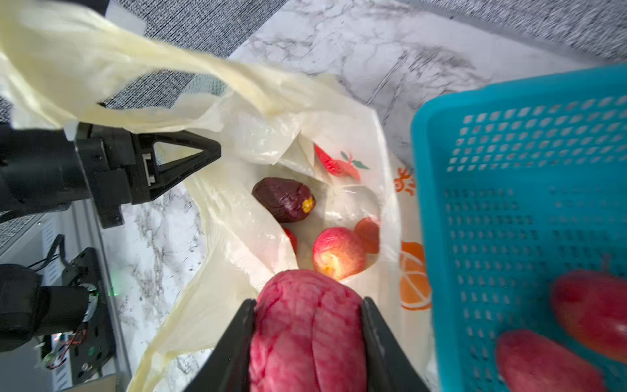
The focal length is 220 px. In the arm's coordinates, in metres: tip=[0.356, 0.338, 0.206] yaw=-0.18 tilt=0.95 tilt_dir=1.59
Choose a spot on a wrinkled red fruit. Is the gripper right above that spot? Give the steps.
Wrinkled red fruit: pixel (308, 346)
Spot straight below the gripper: (308, 317)
Gap right in the picture ≈ 0.005 m
Gap up in the picture ≈ -0.007 m
Picture right, in the arm's axes = (cos(yaw), sin(yaw)) = (cos(-0.18), sin(-0.18)) = (0.984, -0.179)
Picture up, in the arm's axes = (-sin(yaw), cos(yaw)) = (0.179, 0.984)
Move = gap right × picture right + gap up × picture up = 0.005 × (0.984, -0.179) + (-0.007) × (0.179, 0.984) = (0.004, -0.008) m
New position = tip + move = (0.356, 0.338) + (0.004, -0.008) = (0.360, 0.330) m
Distance to move = √(0.004² + (-0.008)²) = 0.009 m
Lined up (within 0.02 m)? 0.009 < 0.02, so yes
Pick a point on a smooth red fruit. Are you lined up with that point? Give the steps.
Smooth red fruit: pixel (538, 366)
Spot straight below the gripper: (308, 317)
Gap right in the picture ≈ 0.140 m
Gap up in the picture ≈ -0.031 m
Picture right, in the arm's axes = (cos(yaw), sin(yaw)) = (cos(-0.18), sin(-0.18)) = (0.984, -0.179)
Picture up, in the arm's axes = (-sin(yaw), cos(yaw)) = (0.179, 0.984)
Move = gap right × picture right + gap up × picture up = 0.140 × (0.984, -0.179) + (-0.031) × (0.179, 0.984) = (0.132, -0.056) m
New position = tip + move = (0.356, 0.338) + (0.132, -0.056) = (0.488, 0.282) m
Distance to move = √(0.132² + (-0.056)²) = 0.143 m
Lined up (within 0.02 m)? 0.143 ≥ 0.02, so no
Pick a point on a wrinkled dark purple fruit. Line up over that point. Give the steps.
Wrinkled dark purple fruit: pixel (286, 198)
Spot straight below the gripper: (308, 317)
Gap right in the picture ≈ -0.063 m
Gap up in the picture ≈ 0.118 m
Picture right, in the arm's axes = (cos(yaw), sin(yaw)) = (cos(-0.18), sin(-0.18)) = (0.984, -0.179)
Picture up, in the arm's axes = (-sin(yaw), cos(yaw)) = (0.179, 0.984)
Move = gap right × picture right + gap up × picture up = -0.063 × (0.984, -0.179) + 0.118 × (0.179, 0.984) = (-0.041, 0.127) m
New position = tip + move = (0.356, 0.338) + (-0.041, 0.127) = (0.315, 0.465) m
Distance to move = √((-0.041)² + 0.127²) = 0.133 m
Already lined up (within 0.02 m)? 0.133 ≥ 0.02, so no
